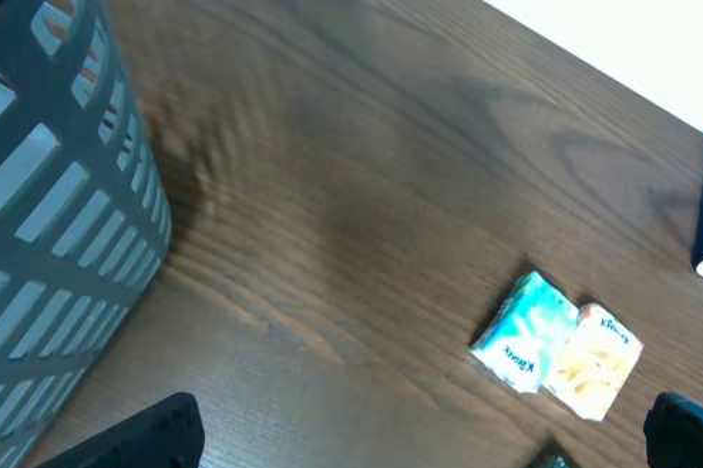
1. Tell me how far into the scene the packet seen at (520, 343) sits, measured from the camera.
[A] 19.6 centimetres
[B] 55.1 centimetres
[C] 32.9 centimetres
[C]
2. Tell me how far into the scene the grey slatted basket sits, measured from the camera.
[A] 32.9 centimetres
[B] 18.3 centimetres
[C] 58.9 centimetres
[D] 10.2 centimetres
[B]
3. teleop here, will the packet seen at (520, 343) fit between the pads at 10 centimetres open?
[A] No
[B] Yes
[B]
